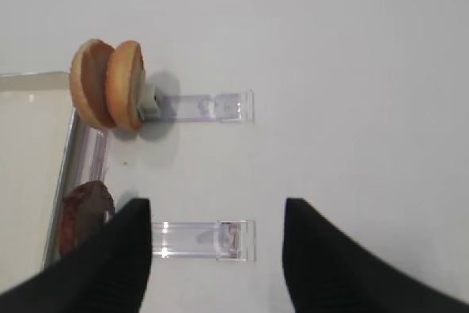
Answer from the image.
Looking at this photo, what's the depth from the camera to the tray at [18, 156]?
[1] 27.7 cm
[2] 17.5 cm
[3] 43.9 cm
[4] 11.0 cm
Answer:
3
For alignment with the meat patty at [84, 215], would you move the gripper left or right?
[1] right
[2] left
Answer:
2
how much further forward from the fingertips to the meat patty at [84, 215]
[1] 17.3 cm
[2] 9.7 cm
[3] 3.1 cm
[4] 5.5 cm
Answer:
1
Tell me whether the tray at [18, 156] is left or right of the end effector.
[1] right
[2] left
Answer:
2
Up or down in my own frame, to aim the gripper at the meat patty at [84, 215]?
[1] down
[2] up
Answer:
1
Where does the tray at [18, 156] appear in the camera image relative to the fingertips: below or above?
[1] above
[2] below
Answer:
1
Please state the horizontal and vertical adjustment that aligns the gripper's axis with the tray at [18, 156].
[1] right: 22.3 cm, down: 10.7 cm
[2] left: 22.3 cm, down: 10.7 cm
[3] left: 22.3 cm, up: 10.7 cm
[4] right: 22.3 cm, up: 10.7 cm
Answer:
2
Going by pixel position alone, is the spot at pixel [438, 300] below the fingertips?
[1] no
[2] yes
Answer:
2
